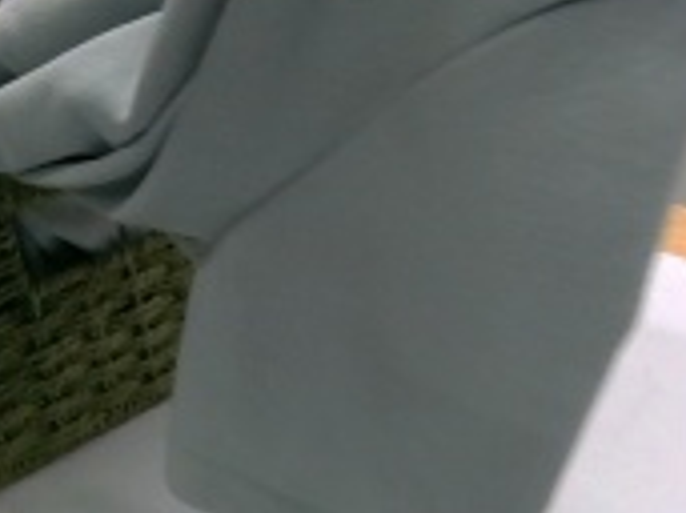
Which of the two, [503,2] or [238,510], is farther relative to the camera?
[238,510]

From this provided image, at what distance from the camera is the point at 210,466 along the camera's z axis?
0.812 ft

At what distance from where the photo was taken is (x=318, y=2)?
19.2 centimetres

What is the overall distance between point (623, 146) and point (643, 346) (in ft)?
0.743

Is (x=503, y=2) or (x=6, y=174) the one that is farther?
(x=6, y=174)

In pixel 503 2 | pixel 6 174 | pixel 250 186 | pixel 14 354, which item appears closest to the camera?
pixel 503 2

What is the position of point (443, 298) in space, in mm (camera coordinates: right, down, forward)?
(22, 9, 192)

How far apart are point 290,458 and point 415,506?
0.129 ft

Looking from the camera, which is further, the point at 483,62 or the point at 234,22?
the point at 234,22

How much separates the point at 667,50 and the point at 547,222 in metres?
0.038

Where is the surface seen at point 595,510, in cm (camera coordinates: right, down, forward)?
(8.2, 8.3, 28.5)

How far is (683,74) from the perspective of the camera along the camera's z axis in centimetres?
15.3

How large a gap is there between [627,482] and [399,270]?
14.8cm

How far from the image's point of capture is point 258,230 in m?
0.225

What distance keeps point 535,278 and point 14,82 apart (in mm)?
151

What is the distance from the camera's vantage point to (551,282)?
17.5cm

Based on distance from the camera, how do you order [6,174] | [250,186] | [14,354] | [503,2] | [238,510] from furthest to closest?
[14,354], [6,174], [238,510], [250,186], [503,2]

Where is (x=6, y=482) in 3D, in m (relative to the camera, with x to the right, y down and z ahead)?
(-0.123, 0.083, 0.309)

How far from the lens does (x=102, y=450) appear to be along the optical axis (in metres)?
0.326

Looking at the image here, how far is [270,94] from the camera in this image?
205 millimetres

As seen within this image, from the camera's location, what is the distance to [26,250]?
29.0 centimetres

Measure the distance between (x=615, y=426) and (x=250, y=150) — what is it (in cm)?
18.6

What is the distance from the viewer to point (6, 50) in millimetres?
250
